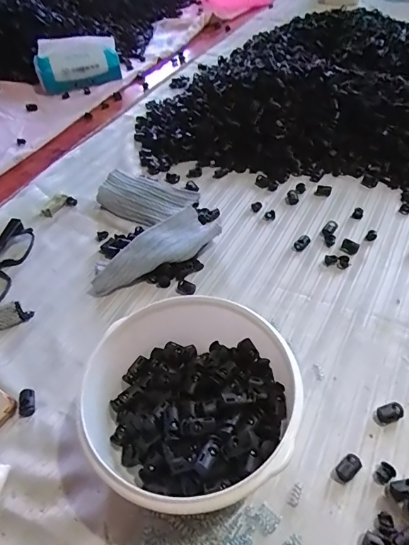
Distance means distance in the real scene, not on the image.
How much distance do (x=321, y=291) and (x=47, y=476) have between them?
319mm

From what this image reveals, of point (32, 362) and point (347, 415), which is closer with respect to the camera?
point (347, 415)

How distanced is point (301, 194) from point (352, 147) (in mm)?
108

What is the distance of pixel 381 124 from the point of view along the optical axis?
1.876 feet

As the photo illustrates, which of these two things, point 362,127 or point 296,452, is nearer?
point 296,452

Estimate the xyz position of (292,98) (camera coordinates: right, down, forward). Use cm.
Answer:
(12.9, -25.5, 58.7)

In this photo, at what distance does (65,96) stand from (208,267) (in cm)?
59.1

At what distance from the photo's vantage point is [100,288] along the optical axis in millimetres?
457

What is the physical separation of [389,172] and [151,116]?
411 millimetres

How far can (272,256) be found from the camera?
0.483 meters

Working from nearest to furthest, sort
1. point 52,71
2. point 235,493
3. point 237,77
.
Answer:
1. point 235,493
2. point 237,77
3. point 52,71

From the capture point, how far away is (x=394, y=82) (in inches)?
23.47

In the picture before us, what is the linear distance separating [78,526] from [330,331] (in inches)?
11.01

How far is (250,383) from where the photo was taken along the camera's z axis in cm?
32.9

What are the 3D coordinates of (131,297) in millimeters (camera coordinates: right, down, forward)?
(-84, 29, 461)

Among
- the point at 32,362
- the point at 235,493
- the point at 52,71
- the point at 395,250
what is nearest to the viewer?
the point at 235,493

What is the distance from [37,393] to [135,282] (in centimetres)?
15.4

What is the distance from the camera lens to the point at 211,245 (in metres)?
0.493

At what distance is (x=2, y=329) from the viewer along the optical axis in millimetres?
439

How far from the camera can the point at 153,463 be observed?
30.8cm

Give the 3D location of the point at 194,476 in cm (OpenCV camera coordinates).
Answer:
(-0.7, 14.5, 28.6)

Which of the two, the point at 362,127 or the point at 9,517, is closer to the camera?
the point at 9,517

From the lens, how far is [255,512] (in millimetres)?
303
